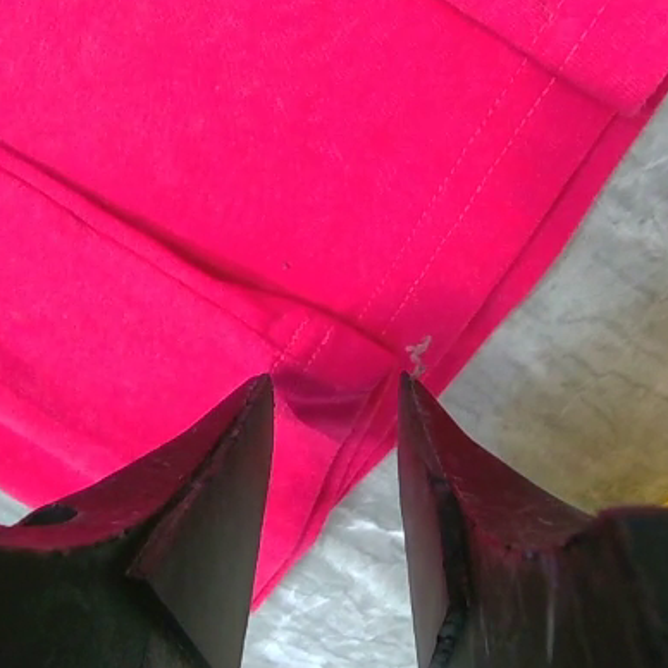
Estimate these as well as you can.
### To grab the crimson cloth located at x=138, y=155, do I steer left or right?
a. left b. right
a. left

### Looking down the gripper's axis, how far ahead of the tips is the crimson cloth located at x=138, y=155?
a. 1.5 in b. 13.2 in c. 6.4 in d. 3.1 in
a. 1.5 in

